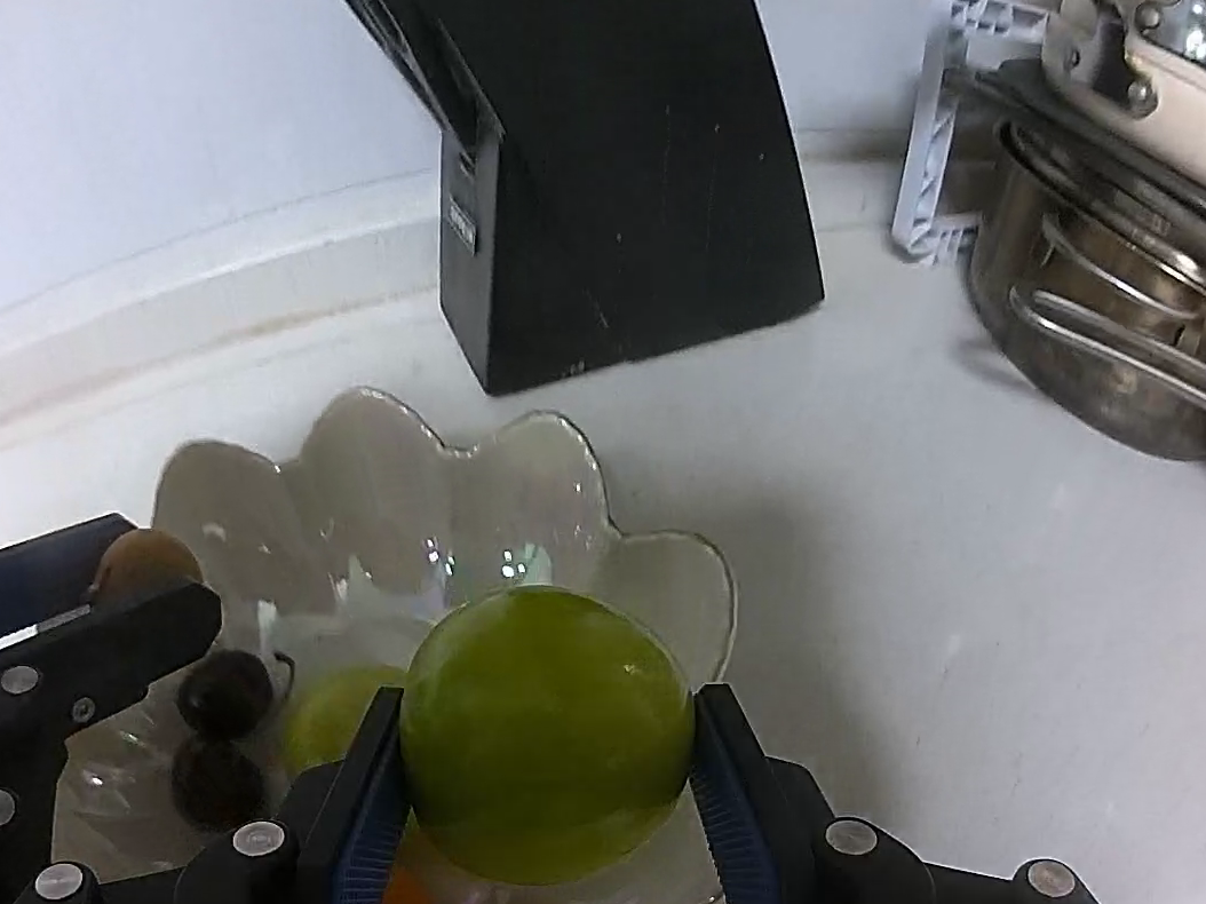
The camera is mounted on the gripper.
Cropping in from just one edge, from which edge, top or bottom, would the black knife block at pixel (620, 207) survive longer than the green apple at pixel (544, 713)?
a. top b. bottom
b.
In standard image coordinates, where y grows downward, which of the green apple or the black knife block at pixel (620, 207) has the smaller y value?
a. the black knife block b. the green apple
a.
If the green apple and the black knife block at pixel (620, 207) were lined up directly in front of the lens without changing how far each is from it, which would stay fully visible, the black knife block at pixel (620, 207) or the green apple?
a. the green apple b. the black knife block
a.
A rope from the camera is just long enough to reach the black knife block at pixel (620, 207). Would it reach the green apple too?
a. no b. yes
b.
